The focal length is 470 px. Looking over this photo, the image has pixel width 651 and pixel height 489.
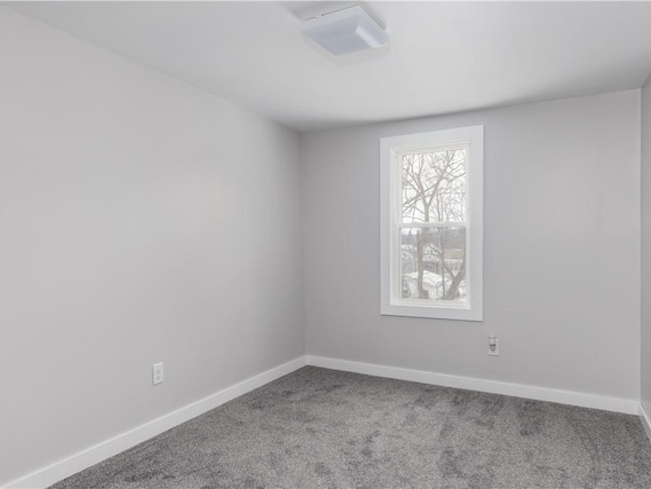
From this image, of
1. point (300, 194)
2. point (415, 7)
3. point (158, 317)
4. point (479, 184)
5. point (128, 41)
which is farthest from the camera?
point (300, 194)

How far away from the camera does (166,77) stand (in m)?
3.01

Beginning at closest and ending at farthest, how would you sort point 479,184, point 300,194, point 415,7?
point 415,7 < point 479,184 < point 300,194

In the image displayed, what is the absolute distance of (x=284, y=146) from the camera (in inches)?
168

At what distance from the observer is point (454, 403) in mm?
3451

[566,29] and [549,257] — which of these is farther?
[549,257]

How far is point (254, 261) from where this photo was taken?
3.87 metres

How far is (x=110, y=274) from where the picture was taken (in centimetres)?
266

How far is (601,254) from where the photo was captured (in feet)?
10.9

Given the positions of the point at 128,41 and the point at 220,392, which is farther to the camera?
the point at 220,392

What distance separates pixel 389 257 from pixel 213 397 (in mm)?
1849

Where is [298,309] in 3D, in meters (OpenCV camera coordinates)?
(-0.26, 0.62, 4.48)

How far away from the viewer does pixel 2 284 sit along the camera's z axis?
7.08ft

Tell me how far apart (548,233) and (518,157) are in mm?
618

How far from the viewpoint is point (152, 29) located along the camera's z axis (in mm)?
2375

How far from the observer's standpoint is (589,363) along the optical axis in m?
3.37

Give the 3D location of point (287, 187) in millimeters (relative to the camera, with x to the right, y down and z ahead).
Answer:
(-347, -527, 4331)

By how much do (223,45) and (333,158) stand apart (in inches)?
77.0

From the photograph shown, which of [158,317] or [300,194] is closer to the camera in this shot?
[158,317]

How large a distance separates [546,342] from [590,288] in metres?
0.52

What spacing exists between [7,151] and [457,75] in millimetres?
2517

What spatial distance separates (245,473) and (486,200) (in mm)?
2619

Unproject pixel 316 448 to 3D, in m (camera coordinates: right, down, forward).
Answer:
(-0.05, 1.19, 2.73)
